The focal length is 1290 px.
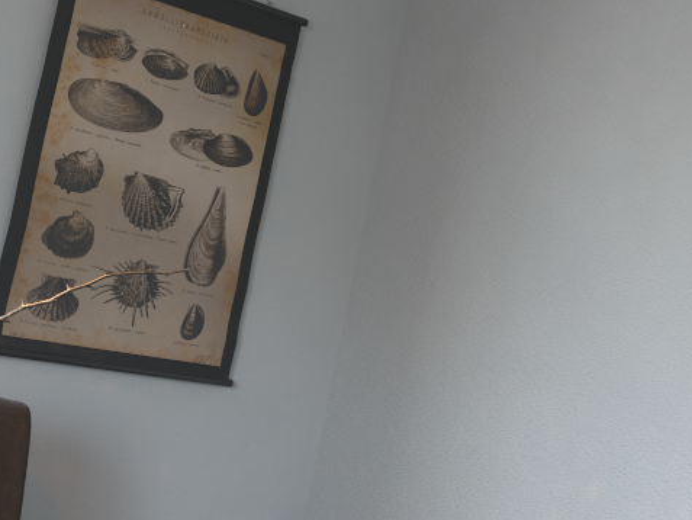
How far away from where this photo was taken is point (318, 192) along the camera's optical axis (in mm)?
4049

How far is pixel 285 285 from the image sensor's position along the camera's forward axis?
13.1 feet

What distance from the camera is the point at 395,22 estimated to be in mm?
4160

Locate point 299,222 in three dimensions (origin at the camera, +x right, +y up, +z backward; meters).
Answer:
(-0.14, 0.12, -4.02)

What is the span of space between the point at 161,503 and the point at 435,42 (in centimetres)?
163

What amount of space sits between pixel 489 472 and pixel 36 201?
1.42 metres

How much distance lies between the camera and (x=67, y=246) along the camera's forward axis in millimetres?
3549

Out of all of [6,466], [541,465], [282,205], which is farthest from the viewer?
[282,205]

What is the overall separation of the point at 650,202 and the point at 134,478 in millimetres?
1682

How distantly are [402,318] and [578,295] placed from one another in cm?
72

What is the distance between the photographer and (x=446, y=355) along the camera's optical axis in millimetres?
3717

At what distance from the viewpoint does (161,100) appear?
3.67 m

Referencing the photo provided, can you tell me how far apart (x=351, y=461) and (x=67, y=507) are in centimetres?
86

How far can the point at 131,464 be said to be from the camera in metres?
3.76

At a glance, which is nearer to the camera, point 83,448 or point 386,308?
point 83,448

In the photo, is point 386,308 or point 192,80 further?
point 386,308

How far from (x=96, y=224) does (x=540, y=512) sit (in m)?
1.43

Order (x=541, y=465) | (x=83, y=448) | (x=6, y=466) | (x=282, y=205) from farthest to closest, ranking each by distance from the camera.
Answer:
(x=282, y=205), (x=83, y=448), (x=541, y=465), (x=6, y=466)

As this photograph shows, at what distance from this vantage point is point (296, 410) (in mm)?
4075

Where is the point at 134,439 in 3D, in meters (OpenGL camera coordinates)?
(-0.61, -0.52, -3.76)

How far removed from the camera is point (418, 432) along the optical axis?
12.3 ft

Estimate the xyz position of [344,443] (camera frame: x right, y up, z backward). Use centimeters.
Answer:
(0, -57, -403)

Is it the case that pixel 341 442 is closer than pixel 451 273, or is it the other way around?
pixel 451 273
